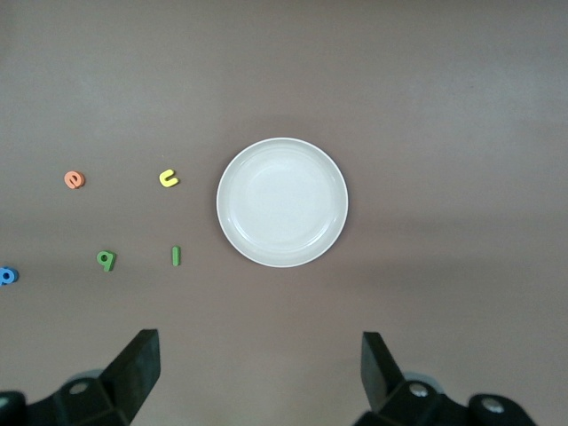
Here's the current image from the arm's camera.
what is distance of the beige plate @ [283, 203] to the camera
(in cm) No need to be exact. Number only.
54
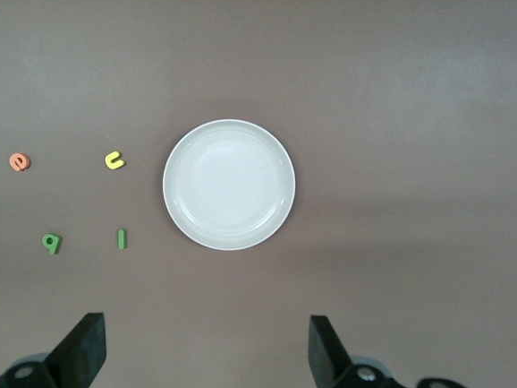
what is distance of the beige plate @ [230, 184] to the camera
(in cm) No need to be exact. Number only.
54
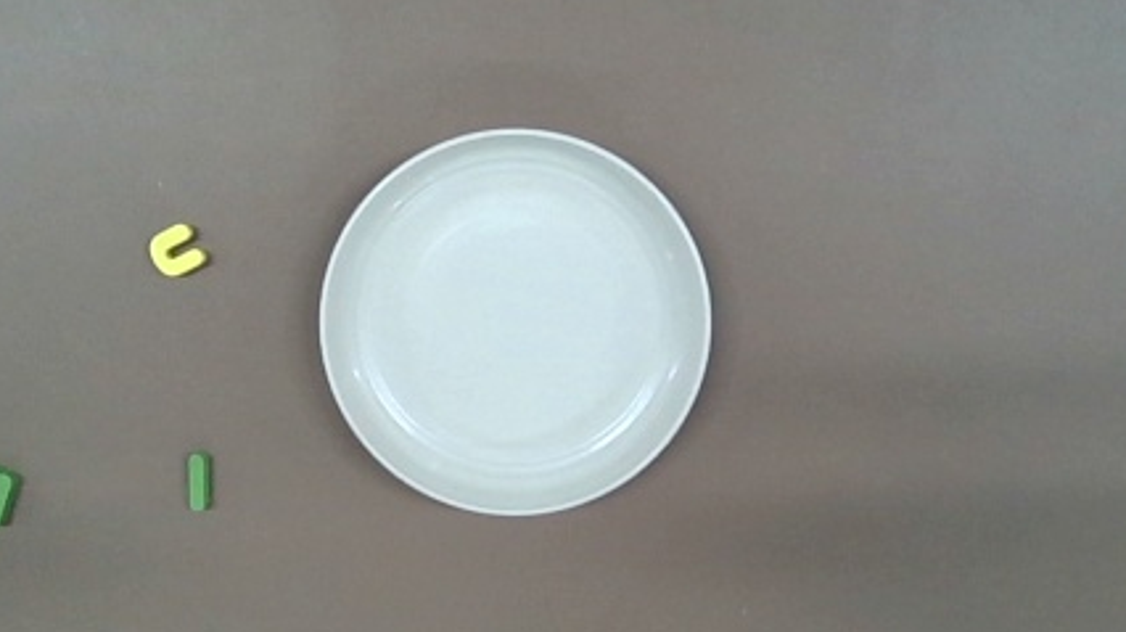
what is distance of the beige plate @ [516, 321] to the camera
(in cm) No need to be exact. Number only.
54
